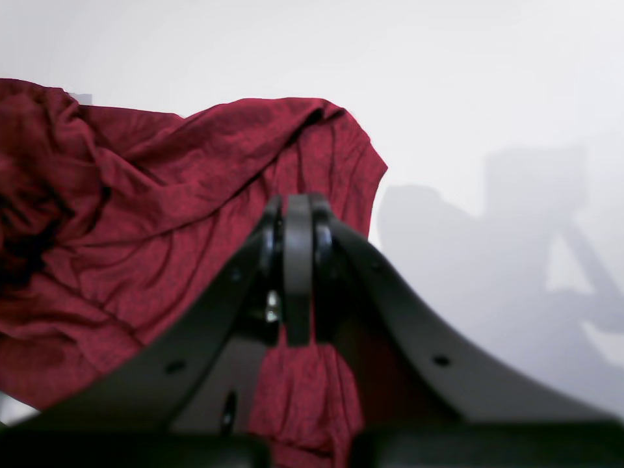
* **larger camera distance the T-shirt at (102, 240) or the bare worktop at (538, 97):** T-shirt
